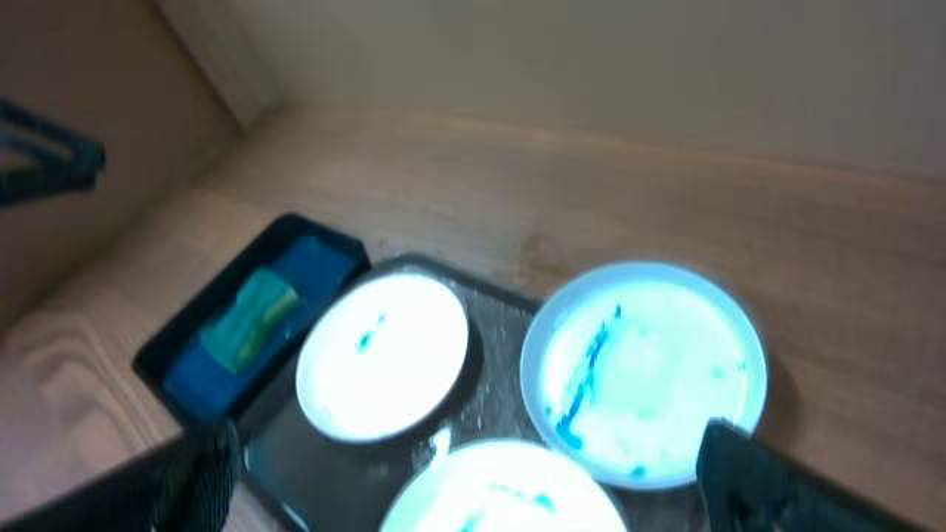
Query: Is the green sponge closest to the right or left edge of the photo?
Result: Left.
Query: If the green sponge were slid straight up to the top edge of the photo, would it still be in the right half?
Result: No.
